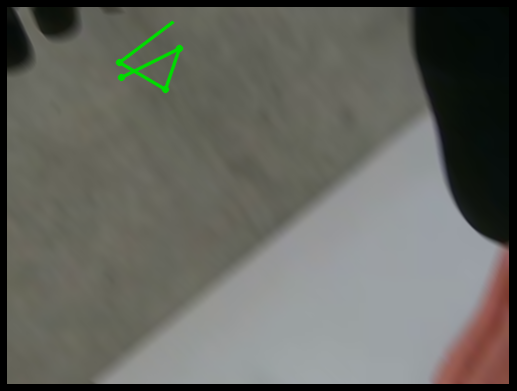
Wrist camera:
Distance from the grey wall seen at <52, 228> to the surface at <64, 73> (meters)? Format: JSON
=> {"result_m": 0.199}
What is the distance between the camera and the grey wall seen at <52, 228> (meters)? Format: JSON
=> {"result_m": 0.610}
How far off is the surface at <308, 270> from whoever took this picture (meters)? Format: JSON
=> {"result_m": 0.558}
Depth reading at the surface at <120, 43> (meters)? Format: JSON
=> {"result_m": 0.639}
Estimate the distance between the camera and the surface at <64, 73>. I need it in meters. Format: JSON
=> {"result_m": 0.612}
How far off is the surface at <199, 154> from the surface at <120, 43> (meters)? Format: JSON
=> {"result_m": 0.183}
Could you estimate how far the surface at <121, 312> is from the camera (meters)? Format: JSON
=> {"result_m": 0.646}
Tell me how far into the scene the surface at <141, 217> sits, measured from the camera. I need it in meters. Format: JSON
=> {"result_m": 0.654}
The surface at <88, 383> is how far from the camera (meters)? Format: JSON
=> {"result_m": 0.630}
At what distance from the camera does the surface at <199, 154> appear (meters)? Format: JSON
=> {"result_m": 0.684}
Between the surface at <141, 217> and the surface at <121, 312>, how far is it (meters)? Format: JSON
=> {"result_m": 0.128}
